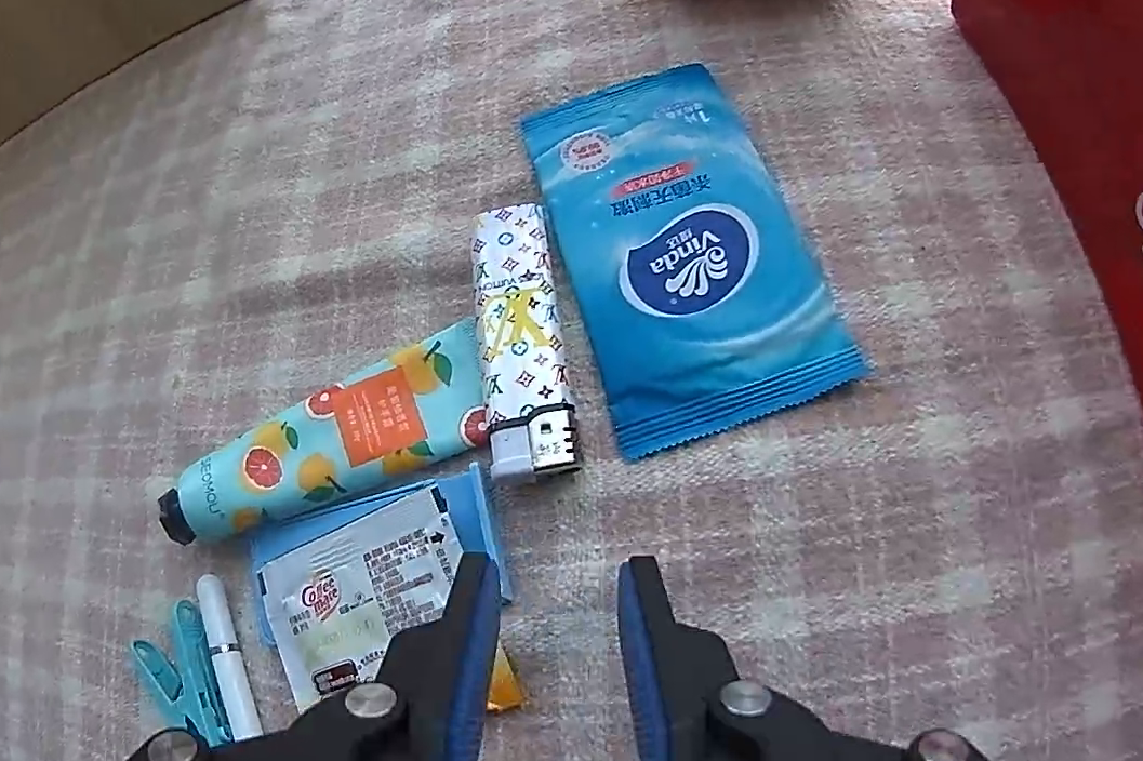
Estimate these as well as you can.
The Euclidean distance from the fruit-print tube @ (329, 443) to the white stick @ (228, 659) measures 72 mm.
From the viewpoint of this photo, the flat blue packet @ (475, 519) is 167 mm away.
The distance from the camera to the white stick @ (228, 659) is 168 mm.
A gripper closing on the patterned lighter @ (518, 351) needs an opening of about 22 mm.
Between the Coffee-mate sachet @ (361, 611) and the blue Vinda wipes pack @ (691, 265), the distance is 129 mm.
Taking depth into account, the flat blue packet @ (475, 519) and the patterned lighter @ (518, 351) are 45 mm apart.
